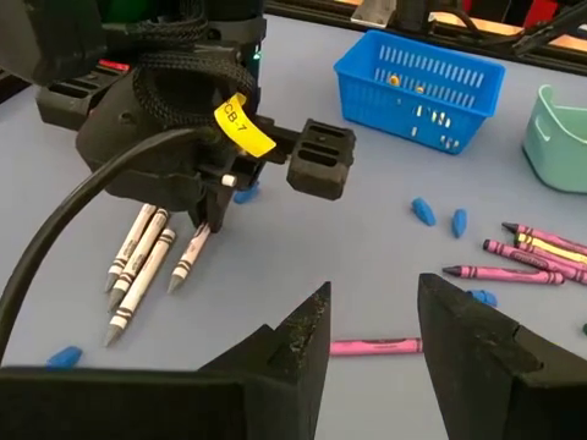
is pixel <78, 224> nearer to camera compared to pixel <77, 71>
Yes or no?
No.
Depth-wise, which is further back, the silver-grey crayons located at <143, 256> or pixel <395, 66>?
pixel <395, 66>
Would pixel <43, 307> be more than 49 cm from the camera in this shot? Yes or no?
No.
